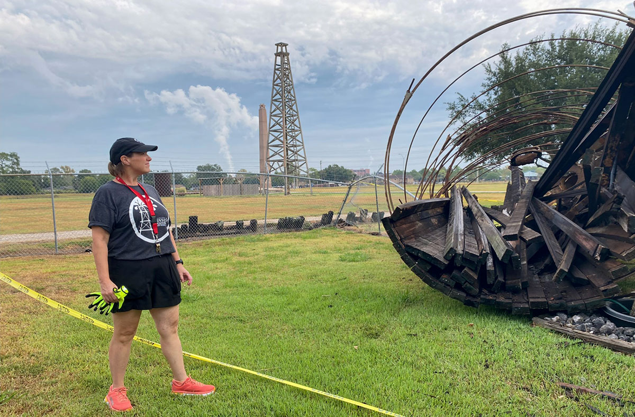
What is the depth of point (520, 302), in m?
3.977
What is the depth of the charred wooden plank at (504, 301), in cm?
404.3
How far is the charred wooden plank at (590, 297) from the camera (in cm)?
374.0
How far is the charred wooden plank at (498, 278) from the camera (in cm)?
405.9
